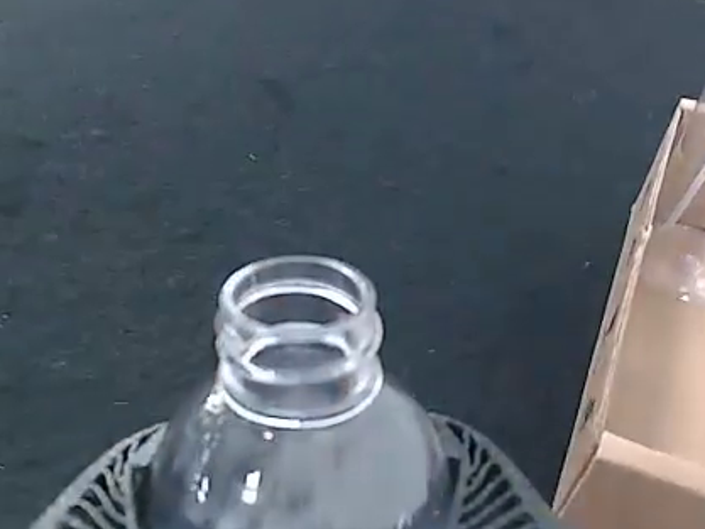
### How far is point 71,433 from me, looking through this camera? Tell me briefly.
Roughly 22.9 cm from the viewpoint.

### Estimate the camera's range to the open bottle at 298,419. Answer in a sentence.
That's 10.4 cm.

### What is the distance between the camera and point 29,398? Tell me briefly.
Looks like 23.7 cm.

